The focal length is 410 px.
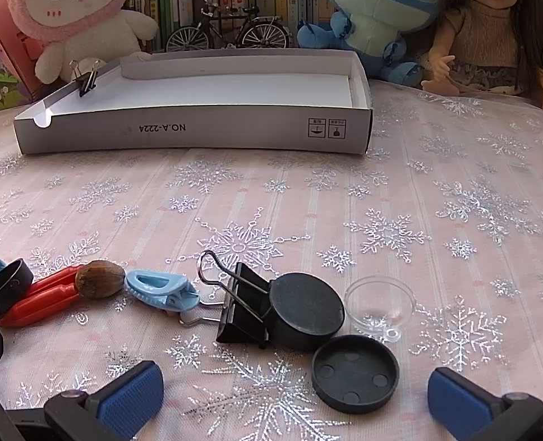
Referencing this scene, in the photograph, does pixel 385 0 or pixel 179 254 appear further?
pixel 385 0

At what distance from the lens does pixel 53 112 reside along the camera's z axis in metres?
0.370

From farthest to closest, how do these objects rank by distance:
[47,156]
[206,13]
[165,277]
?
1. [206,13]
2. [47,156]
3. [165,277]

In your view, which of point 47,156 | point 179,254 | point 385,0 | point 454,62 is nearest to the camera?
point 179,254

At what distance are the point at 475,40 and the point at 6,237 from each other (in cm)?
51.9

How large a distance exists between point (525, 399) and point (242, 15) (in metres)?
0.603

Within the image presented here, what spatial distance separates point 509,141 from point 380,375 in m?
0.289

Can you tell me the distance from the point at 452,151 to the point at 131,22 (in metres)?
0.446

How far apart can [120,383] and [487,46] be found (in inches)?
20.60

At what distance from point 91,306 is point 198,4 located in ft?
1.765

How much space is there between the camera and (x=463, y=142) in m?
0.327

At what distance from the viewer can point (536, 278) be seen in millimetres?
191

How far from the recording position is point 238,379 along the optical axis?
150 millimetres

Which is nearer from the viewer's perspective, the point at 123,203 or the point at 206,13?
the point at 123,203

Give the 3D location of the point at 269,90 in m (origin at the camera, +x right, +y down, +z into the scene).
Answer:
(-0.003, -0.137, 0.425)

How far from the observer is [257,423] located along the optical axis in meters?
0.135

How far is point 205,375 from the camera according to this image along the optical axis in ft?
0.497

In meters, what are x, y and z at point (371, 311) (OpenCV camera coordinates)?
(0.044, 0.040, 0.178)

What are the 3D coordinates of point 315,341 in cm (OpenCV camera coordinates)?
(1.7, 4.6, 15.6)

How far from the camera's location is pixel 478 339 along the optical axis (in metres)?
0.161

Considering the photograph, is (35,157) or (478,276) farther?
(35,157)

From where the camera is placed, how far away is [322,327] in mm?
159

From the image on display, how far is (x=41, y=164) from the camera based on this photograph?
31.5 centimetres
